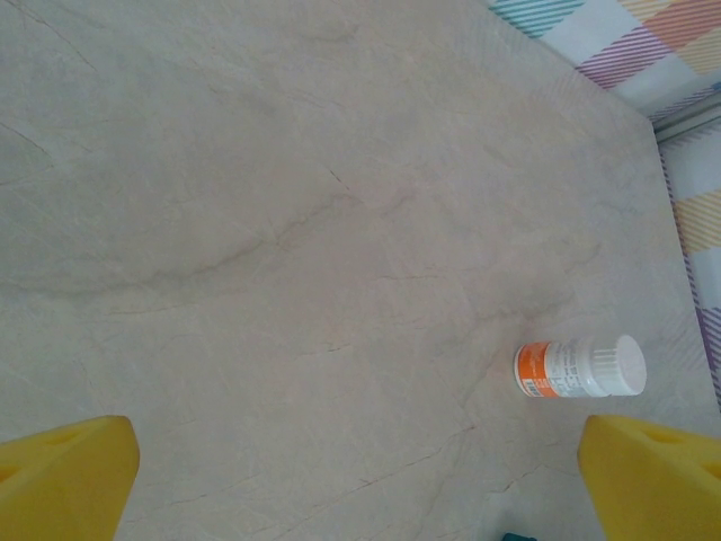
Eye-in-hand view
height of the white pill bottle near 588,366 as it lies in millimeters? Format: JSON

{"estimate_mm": 82}

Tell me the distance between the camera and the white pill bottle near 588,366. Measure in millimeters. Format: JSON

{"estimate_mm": 305}

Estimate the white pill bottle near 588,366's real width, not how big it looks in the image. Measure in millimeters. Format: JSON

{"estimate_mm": 40}

